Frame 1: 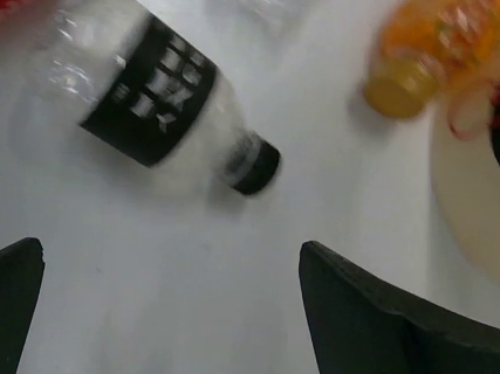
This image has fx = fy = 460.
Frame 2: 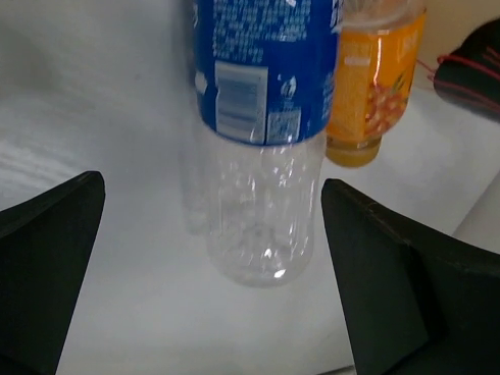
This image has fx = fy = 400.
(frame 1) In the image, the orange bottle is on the right.
